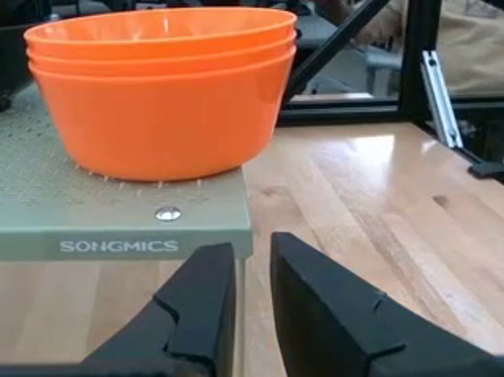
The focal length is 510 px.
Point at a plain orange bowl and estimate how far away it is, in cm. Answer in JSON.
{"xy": [152, 130], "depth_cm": 19.0}
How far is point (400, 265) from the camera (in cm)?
43.2
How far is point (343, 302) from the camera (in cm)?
7.3
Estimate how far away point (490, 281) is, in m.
0.41
